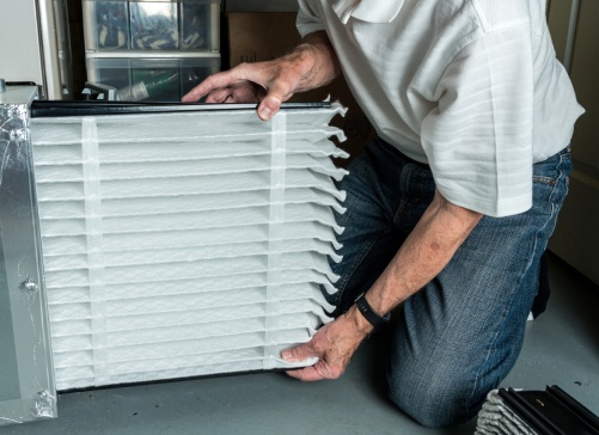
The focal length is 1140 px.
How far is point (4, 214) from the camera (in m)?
1.662
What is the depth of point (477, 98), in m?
1.744
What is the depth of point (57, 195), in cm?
171.9
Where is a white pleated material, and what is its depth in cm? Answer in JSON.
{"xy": [184, 240], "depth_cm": 180.2}
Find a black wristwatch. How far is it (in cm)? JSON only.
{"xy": [371, 313], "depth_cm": 199.0}
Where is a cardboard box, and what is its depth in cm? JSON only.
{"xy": [281, 42], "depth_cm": 288.4}
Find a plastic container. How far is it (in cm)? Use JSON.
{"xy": [151, 75], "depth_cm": 276.1}
